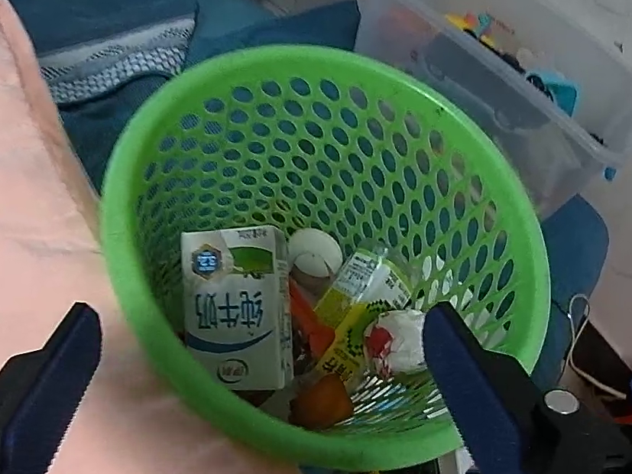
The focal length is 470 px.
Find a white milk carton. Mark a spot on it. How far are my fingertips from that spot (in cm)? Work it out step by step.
Where the fingertips would meet: at (256, 305), depth ≈ 13.1 cm
White milk carton: at (238, 310), depth ≈ 29.4 cm
Ahead = object depth - fingertip depth = 29.4 - 13.1 = 16.3 cm
Right of the fingertips ≈ -1.2 cm
Down from the fingertips ≈ 4.7 cm
Distance = sqrt(ahead^2 + right^2 + down^2) = sqrt(16.3^2 + (-1.2)^2 + 4.7^2) = 17.0 cm
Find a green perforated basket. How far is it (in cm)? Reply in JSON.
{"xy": [322, 153], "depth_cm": 39.1}
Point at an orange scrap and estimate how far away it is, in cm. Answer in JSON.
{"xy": [322, 401], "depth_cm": 30.6}
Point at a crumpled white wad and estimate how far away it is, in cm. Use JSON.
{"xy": [394, 340], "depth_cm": 30.2}
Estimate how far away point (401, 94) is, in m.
0.334
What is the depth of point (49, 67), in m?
0.741
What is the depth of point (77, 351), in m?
0.093
